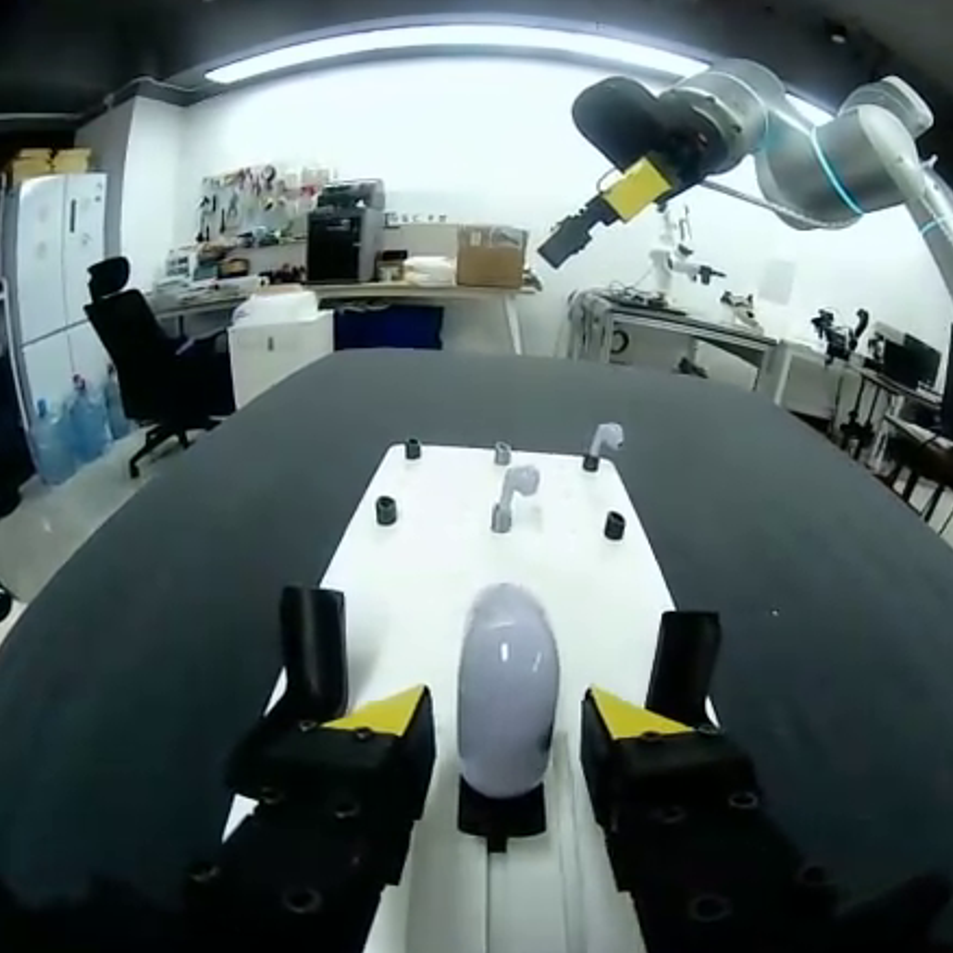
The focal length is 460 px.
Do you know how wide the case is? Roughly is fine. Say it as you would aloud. Two centimetres
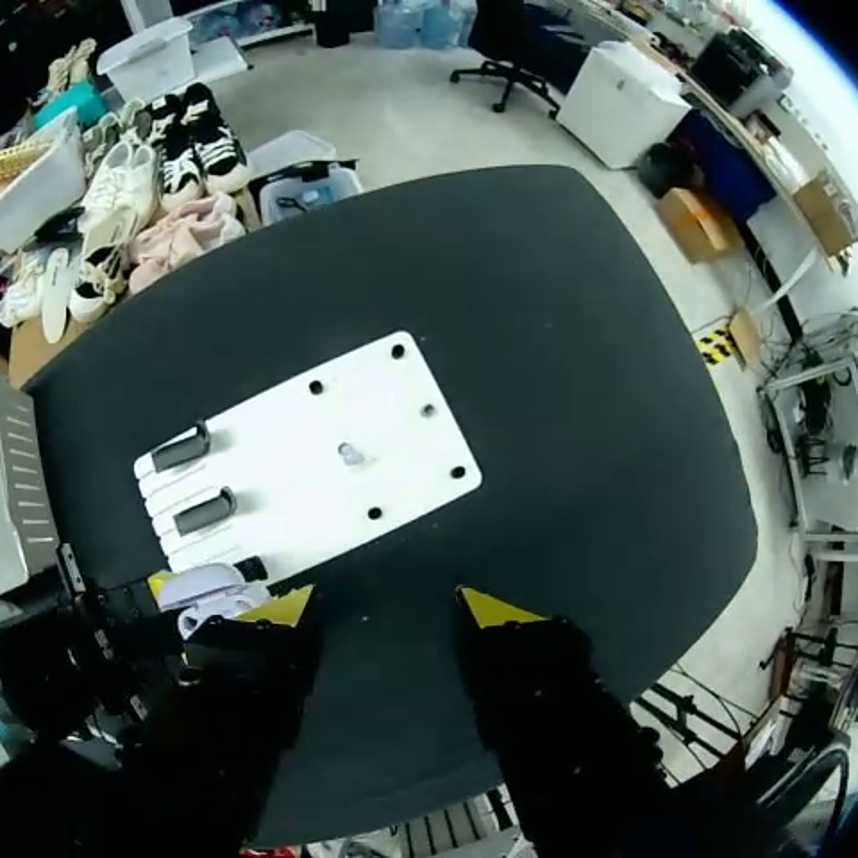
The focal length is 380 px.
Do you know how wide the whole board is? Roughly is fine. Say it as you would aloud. Sixteen centimetres
